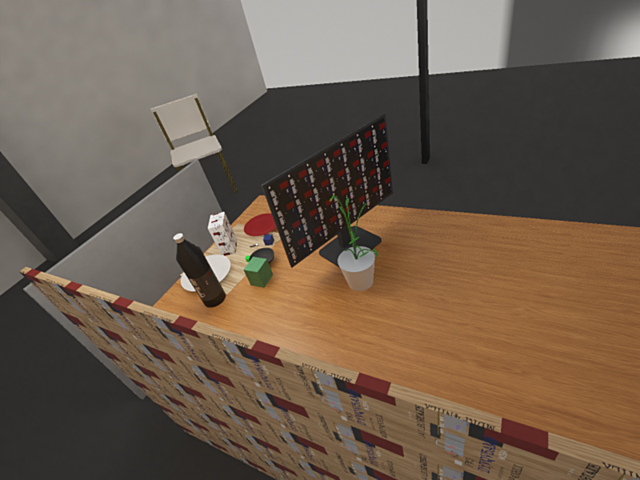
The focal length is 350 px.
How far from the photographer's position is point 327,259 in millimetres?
1378

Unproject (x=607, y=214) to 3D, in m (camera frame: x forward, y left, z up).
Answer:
(2.149, -1.757, 0.159)

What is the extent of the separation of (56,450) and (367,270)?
1794 millimetres

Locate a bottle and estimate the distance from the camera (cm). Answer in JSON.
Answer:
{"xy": [199, 272], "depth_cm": 121.1}

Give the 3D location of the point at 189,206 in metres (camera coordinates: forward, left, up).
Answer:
(1.936, 0.720, 0.183)

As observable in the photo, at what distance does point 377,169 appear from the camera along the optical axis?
1.34m

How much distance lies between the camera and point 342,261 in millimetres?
1194

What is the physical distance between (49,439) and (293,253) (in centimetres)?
167.4

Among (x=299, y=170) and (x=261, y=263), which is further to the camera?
(x=261, y=263)

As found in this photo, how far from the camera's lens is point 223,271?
1.45 meters

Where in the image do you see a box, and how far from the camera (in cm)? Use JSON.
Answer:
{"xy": [258, 272], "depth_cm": 129.5}

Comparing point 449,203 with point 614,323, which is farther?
point 449,203

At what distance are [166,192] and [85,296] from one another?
1023 millimetres

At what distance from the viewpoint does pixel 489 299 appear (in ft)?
3.58

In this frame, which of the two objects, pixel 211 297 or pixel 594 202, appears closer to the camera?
pixel 211 297

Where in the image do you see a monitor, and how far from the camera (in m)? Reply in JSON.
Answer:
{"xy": [323, 178], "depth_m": 1.177}

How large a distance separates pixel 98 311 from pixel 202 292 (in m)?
0.39

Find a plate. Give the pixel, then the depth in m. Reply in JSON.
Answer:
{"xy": [259, 225], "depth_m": 1.670}

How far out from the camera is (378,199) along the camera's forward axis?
1.42 metres

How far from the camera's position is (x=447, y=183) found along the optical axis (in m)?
2.75

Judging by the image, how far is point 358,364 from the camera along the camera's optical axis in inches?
39.91
